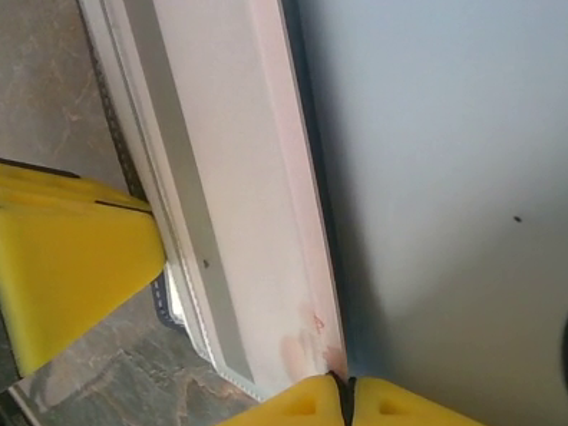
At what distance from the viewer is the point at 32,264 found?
0.395ft

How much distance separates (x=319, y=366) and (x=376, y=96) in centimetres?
4.9

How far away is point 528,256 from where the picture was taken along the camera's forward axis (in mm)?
72

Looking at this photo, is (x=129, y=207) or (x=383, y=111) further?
(x=129, y=207)

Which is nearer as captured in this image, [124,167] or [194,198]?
[194,198]

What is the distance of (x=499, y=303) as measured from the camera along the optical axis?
3.09 inches

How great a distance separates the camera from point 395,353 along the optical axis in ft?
0.325

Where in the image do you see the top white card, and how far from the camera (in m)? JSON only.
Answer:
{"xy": [234, 144], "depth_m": 0.100}

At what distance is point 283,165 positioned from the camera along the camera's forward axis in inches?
3.58

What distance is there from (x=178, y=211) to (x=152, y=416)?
0.120 metres

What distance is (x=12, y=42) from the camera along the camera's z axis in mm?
215

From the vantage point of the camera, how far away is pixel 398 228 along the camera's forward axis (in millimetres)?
89

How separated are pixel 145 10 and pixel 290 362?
0.074 metres

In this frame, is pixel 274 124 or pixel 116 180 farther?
pixel 116 180

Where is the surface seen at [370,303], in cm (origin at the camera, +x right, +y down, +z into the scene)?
(1.6, 1.6, 10.0)

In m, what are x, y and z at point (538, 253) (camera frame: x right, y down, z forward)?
(0.034, 0.005, 0.071)

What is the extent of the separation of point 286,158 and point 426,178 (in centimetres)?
2.3

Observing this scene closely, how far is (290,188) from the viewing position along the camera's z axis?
0.091 meters
